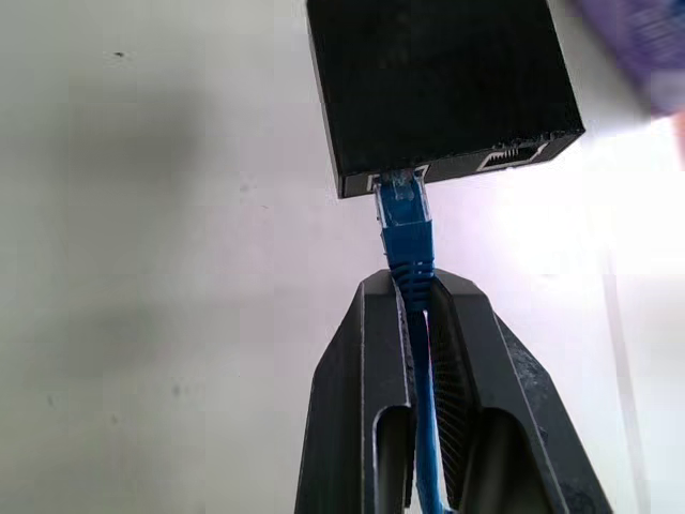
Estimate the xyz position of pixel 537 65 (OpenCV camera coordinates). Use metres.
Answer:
(0.041, -0.039, 0.086)

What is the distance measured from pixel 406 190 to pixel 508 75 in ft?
0.102

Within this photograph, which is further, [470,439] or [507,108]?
[507,108]

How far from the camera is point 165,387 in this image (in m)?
0.112

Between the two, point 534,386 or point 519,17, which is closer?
point 534,386

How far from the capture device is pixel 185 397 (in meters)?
0.112

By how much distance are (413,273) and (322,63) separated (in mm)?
48

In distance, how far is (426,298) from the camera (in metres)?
0.089

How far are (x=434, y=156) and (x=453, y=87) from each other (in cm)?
1.5

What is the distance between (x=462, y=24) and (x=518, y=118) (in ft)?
0.075

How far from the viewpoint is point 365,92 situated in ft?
0.280

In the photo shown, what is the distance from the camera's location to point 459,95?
8.5 cm

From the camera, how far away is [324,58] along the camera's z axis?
0.087 metres

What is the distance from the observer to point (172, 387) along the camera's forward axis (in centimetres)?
11.2

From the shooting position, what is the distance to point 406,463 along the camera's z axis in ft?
0.204

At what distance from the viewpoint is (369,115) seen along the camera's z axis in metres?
0.085

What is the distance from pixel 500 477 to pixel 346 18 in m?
0.089

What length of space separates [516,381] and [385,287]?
0.031 metres

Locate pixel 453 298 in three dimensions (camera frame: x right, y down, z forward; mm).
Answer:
(22, 8, 78)

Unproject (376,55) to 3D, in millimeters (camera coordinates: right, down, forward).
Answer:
(8, -41, 86)
